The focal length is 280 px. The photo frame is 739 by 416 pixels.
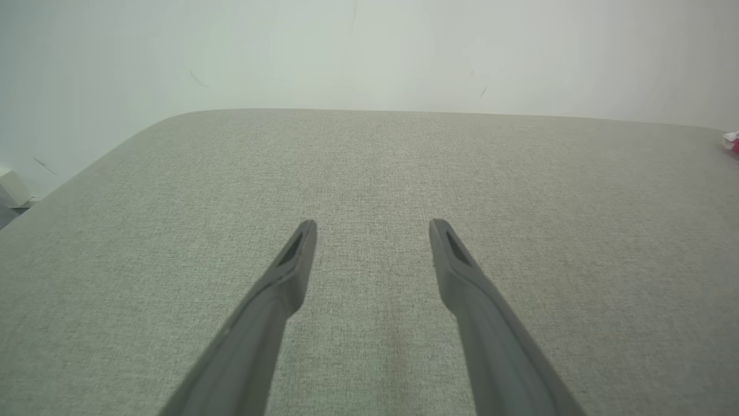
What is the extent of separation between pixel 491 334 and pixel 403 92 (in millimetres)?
595

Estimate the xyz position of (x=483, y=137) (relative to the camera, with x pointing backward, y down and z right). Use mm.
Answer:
(-339, -102, 138)

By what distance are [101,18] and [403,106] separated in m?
0.592

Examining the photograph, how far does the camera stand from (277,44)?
523 mm

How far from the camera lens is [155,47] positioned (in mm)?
509

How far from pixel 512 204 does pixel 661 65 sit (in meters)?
0.646

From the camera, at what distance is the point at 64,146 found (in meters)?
0.603

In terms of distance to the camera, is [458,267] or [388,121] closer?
[458,267]

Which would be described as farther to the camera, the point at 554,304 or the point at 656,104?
the point at 656,104

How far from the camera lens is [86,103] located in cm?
55.3

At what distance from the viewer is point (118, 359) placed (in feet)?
0.498

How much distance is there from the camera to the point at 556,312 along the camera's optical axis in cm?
17.5

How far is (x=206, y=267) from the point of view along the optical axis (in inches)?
7.58

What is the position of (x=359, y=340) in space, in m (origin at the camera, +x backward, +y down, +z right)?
(-0.163, 0.070, -0.006)

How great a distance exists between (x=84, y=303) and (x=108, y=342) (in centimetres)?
4.1

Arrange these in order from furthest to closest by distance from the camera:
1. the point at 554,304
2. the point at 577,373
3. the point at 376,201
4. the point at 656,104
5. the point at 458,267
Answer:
the point at 656,104, the point at 376,201, the point at 554,304, the point at 577,373, the point at 458,267

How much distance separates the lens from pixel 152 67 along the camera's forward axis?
529mm

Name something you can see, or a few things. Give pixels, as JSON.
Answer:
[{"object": "garment", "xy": [732, 140]}]
